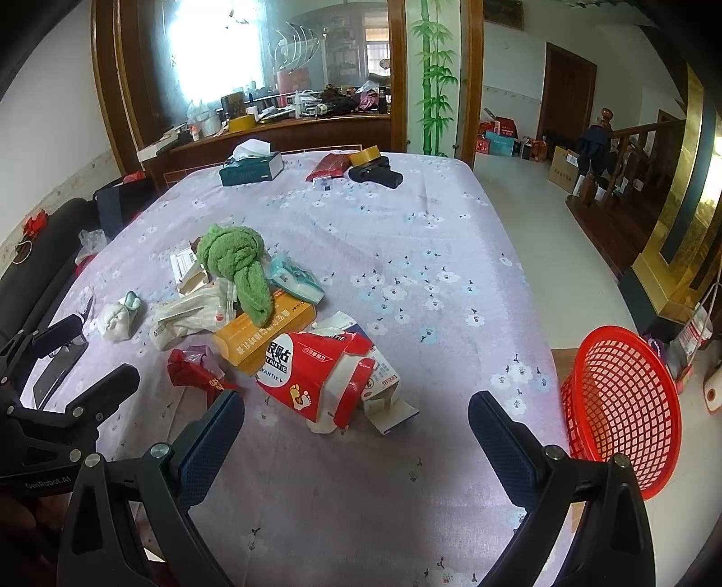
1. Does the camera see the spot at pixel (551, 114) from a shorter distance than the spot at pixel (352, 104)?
No.
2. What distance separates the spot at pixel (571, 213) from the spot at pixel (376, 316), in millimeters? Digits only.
2904
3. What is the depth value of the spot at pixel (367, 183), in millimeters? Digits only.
542
